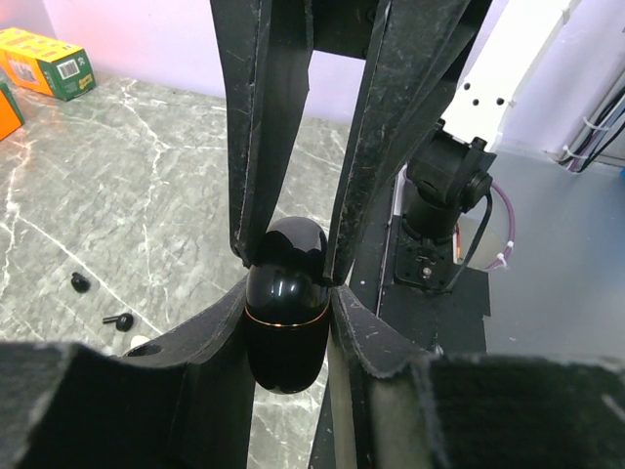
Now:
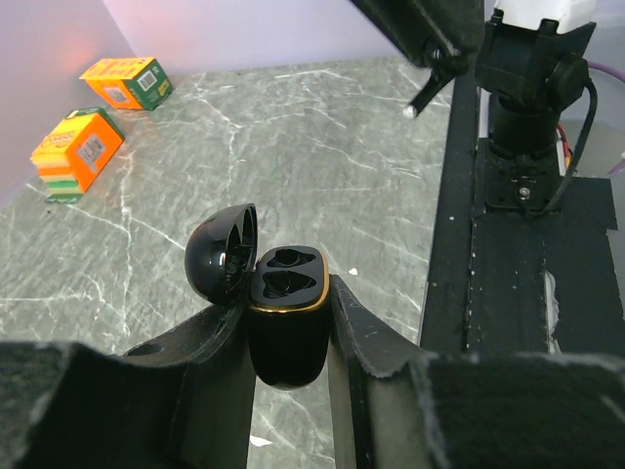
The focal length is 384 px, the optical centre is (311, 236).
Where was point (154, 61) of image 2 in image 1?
[82, 51]
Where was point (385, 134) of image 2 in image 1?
[313, 191]
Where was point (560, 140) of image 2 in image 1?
[455, 232]
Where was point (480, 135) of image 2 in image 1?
[394, 212]
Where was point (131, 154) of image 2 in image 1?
[30, 143]
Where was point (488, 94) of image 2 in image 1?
[405, 179]
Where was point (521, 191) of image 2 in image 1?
[425, 270]
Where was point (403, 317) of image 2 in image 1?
hidden
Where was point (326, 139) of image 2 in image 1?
hidden
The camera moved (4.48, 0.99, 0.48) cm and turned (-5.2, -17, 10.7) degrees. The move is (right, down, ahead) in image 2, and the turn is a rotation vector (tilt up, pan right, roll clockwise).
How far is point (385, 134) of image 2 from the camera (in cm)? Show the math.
In image 1: (313, 191)
Lens distortion: small
Corrected for the turn = (313, 191) rotated by (5.2, 17, -10.7) degrees = (418, 142)
Disparity in x = 418 - 385 = 33 px
Pixels from centre = 418 - 311 = 107 px
Depth = (focal length * move right - pixels from centre * move ahead) / disparity = (384 * 4.48 - 107 * 0.48) / 33 = (1720.32 - 51.36) / 33 = 1668.96 / 33 = 50.6 cm
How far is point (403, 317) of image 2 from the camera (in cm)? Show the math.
In image 1: hidden, so can't triangulate
Depth by eye ≈ 35.1 cm
